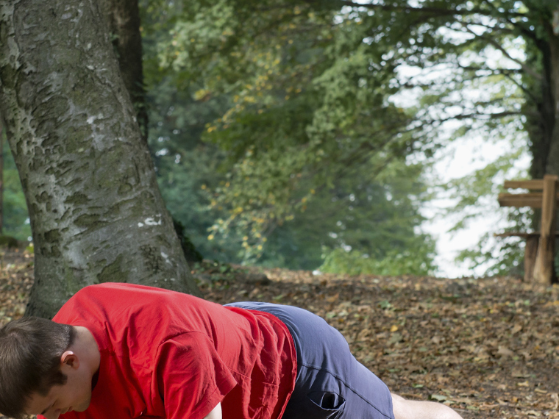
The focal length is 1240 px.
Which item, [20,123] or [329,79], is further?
[329,79]

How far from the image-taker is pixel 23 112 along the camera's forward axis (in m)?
6.02

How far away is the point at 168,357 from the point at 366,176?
104 ft

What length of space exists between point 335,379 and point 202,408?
2.20 feet

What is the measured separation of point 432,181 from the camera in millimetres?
35161

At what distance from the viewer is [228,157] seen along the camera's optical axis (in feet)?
72.3

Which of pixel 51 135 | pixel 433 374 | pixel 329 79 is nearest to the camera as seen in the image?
pixel 51 135

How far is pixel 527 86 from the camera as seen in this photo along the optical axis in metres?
21.6

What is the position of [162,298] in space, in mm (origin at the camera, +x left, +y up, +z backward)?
(305, -232, -3200)

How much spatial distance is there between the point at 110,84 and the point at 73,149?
1.33 ft

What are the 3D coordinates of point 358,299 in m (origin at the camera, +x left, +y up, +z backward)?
(-0.68, -0.79, -10.87)

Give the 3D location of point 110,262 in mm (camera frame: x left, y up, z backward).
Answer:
(799, -249, -5818)

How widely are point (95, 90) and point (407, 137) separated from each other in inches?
644

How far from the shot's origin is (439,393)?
711 cm

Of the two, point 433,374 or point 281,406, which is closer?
point 281,406

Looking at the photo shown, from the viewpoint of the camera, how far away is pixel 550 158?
16.7m

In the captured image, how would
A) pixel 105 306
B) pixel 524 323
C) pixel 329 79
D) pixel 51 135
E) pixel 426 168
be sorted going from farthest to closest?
pixel 426 168, pixel 329 79, pixel 524 323, pixel 51 135, pixel 105 306

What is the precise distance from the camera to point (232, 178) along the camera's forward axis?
25994mm

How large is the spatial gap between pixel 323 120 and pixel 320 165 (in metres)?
2.30

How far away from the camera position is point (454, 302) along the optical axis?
10958mm

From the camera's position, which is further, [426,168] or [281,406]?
[426,168]

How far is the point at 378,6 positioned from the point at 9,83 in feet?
43.9

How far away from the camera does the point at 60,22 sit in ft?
19.8
